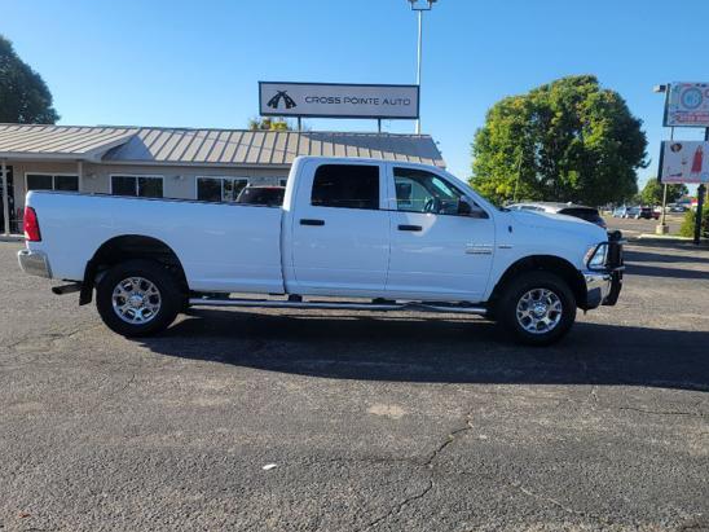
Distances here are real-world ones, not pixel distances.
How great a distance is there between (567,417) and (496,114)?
34.9 m

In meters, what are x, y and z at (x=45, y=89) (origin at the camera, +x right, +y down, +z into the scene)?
(-23.91, -13.63, 44.99)

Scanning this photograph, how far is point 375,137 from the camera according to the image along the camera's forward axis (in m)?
25.5

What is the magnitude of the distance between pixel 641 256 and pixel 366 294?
55.8 ft

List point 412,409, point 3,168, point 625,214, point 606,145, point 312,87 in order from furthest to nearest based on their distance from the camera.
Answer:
point 625,214 → point 606,145 → point 312,87 → point 3,168 → point 412,409

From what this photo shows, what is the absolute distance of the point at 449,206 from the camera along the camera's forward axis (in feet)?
21.9

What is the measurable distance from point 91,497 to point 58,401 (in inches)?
67.1

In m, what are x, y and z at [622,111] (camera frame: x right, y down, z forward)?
(15.17, -8.70, 33.09)

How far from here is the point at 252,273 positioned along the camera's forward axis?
21.8ft

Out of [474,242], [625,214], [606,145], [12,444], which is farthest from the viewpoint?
[625,214]

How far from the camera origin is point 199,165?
21.8m

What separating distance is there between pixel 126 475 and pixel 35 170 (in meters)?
22.4

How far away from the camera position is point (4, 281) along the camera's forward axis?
35.5 ft

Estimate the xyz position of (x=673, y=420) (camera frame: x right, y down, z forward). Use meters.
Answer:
(2.49, 1.20, 4.57)

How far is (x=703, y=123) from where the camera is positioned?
27.5 metres

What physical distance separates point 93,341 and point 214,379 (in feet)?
6.88

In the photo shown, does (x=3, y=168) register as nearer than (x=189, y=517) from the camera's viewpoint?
No

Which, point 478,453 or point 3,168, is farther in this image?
point 3,168

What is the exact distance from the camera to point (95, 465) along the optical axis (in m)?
3.58

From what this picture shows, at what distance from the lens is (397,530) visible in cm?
298

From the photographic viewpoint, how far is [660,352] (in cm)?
667

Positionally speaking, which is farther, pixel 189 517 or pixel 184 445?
pixel 184 445

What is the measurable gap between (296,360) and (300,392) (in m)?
0.98
